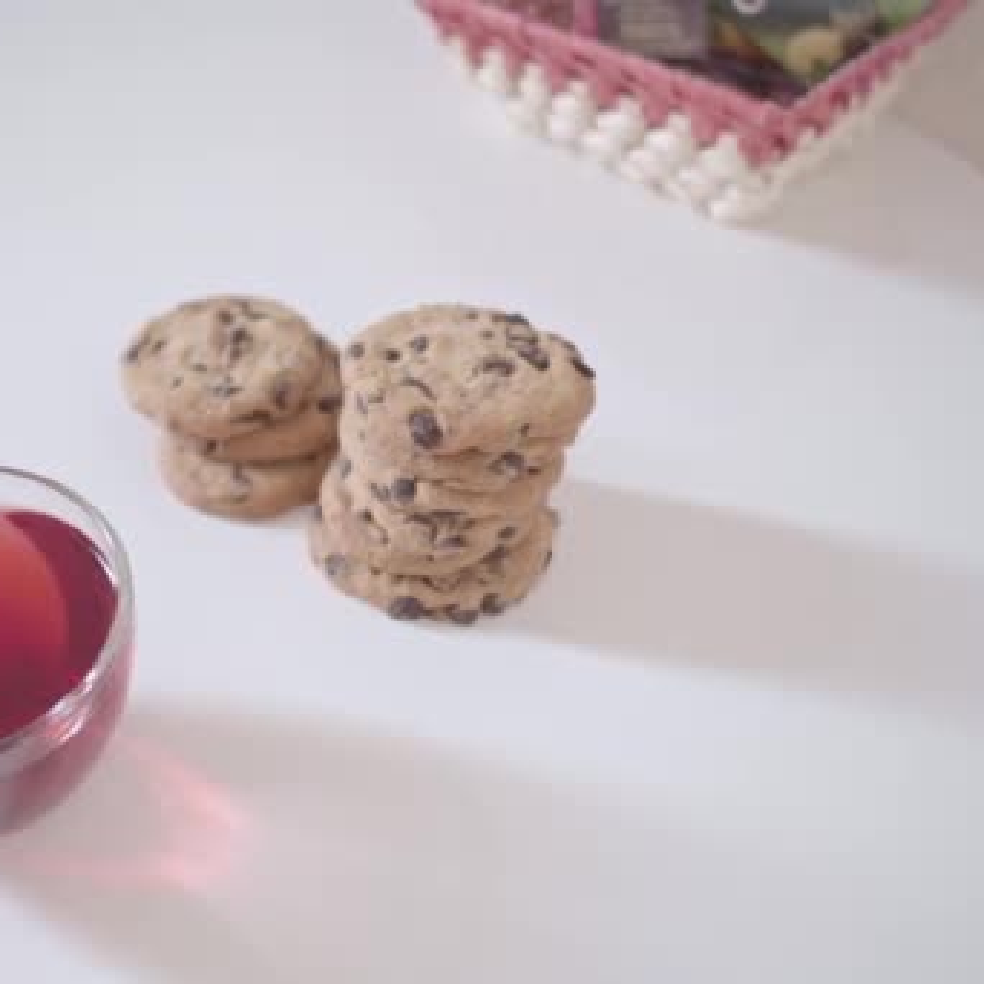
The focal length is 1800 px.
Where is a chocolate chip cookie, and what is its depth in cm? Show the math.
Pixel: (461, 384)
Edge pixels: (346, 384), (594, 384)
Size in the image = 594 - 346 = 248 px
Real size ≈ 6.5 cm
Depth = focal length * real size / size in the image = 1800 * 6.5 / 248 = 47.2 cm
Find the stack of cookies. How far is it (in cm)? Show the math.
Pixel: (450, 461)
Edge pixels: (395, 617), (502, 312)
Size in the image = sqrt((502 - 395)^2 + (617 - 312)^2) = 323 px
Real size ≈ 8.6 cm
Depth = focal length * real size / size in the image = 1800 * 8.6 / 323 = 47.9 cm
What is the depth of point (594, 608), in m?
0.514
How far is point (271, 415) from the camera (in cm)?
52.4
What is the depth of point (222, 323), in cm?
53.9
